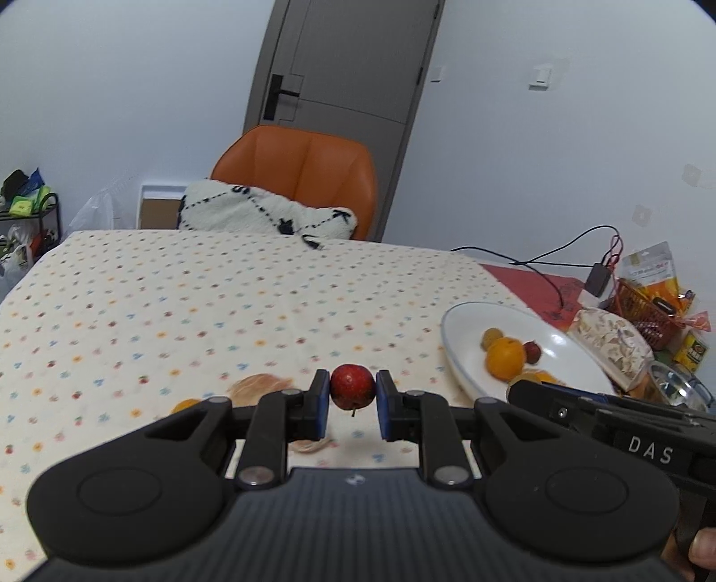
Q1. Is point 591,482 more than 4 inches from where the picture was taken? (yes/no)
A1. no

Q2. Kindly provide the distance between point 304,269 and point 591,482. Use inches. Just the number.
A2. 15.6

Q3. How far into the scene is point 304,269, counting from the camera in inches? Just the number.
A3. 16.5

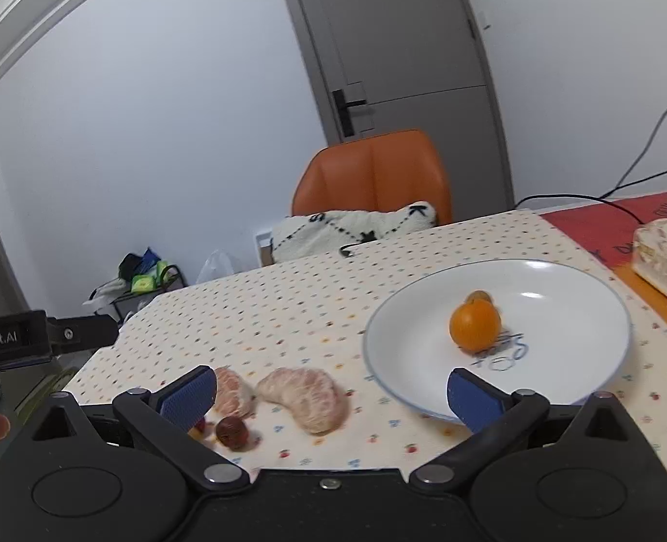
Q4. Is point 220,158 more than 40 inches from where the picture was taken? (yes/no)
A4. yes

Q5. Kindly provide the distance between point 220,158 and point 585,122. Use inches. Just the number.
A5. 63.4

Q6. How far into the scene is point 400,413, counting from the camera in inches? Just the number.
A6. 9.3

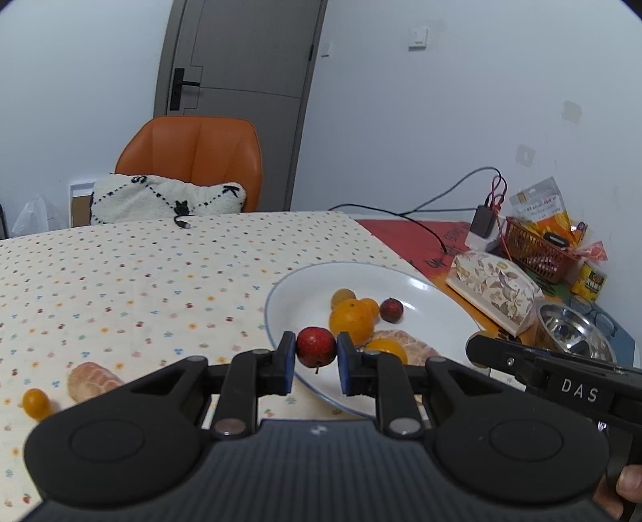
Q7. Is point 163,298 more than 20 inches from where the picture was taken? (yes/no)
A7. no

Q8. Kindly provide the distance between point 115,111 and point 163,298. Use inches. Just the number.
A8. 57.5

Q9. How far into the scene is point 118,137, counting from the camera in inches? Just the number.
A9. 46.5

